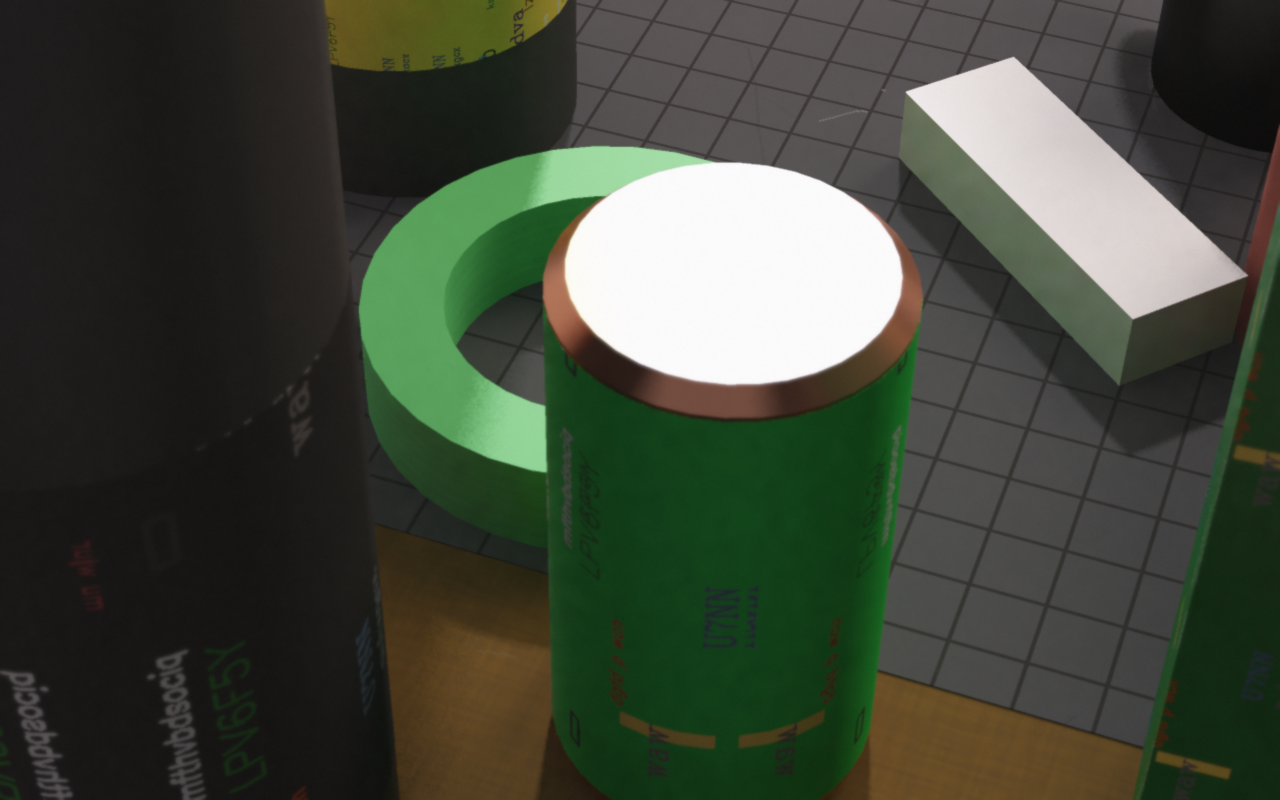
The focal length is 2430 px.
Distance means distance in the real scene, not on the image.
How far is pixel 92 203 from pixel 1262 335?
16.3 cm

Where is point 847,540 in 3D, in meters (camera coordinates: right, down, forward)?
(0.037, 0.025, 0.430)

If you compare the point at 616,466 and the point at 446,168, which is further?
the point at 446,168

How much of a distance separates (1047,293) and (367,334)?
6.57 inches

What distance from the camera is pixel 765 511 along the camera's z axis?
0.41 metres

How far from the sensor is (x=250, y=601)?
0.37 meters

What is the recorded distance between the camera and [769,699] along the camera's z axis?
0.45 meters

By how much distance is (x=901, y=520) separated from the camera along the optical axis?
0.54 meters

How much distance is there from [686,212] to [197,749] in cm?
12.7

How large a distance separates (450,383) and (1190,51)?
22.9 cm

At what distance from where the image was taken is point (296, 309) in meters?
0.34

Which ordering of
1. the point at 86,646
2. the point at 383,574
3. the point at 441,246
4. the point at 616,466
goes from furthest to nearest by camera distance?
the point at 441,246, the point at 383,574, the point at 616,466, the point at 86,646

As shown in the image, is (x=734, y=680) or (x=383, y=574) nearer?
(x=734, y=680)

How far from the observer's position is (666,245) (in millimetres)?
424

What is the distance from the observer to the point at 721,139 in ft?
2.11

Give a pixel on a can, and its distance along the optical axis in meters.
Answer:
(723, 480), 0.409 meters

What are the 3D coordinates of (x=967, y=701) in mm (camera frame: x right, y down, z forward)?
(68, 63, 508)

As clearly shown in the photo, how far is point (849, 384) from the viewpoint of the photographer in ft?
1.32
